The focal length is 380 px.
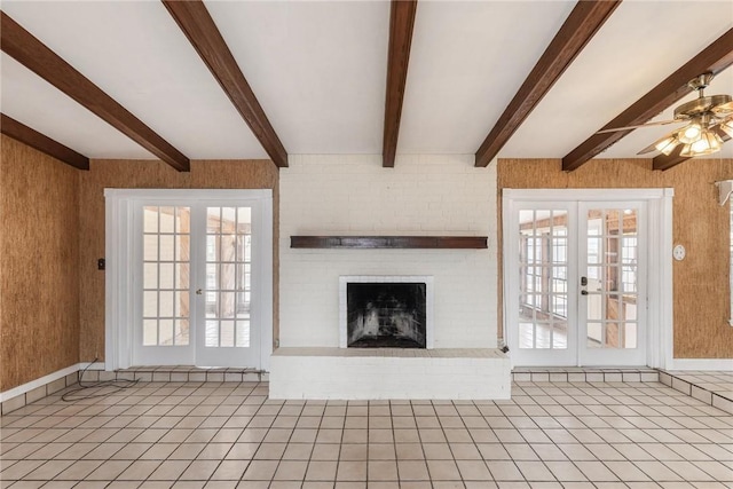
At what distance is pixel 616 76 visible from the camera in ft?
8.55

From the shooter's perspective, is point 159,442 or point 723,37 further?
point 159,442

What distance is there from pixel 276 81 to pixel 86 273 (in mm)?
3136

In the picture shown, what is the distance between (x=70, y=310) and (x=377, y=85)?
3.85 meters

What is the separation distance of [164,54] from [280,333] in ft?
8.95

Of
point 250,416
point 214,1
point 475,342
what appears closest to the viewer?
point 214,1

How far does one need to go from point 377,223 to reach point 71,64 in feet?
8.96

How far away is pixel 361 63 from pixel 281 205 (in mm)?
1990

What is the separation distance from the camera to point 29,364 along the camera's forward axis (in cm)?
349

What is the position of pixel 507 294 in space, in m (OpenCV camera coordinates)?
(1.53, 0.54, 4.12)

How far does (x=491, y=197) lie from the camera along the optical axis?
13.4 ft

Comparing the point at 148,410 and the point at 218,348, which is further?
the point at 218,348

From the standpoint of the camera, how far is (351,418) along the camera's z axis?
10.4 ft

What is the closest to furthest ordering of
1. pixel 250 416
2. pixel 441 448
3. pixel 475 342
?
pixel 441 448, pixel 250 416, pixel 475 342

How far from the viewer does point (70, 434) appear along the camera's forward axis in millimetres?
2906

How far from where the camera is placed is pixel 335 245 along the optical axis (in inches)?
151

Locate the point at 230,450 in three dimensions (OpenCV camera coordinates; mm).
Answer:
(-955, 1451, 2684)

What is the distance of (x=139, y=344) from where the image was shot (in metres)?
4.18

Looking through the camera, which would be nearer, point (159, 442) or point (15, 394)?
point (159, 442)

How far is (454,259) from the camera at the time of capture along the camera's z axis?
404 centimetres

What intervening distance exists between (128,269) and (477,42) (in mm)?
4012

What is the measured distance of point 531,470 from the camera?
245cm

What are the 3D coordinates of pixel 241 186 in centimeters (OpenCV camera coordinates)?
(-136, -63, 413)
